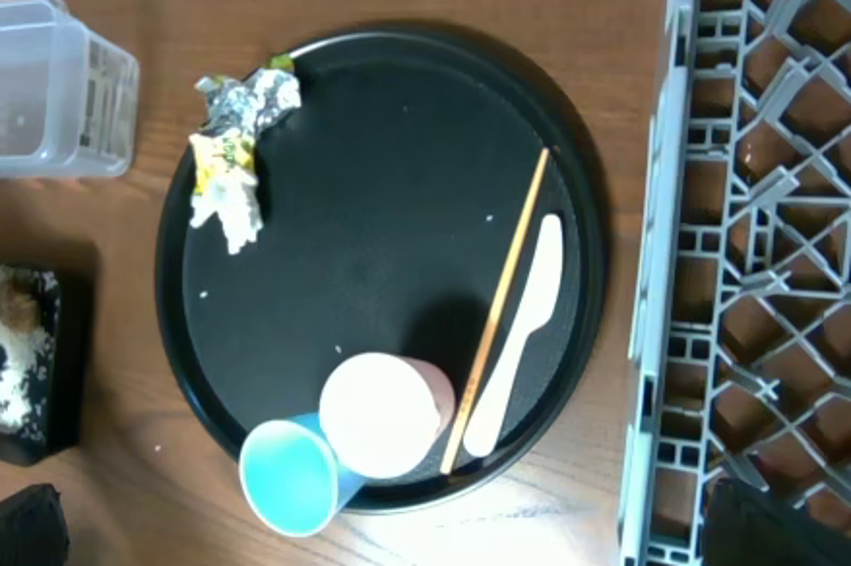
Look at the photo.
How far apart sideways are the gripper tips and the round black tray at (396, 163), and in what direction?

Right by 7 millimeters

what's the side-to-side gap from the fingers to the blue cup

Left by 58 millimeters

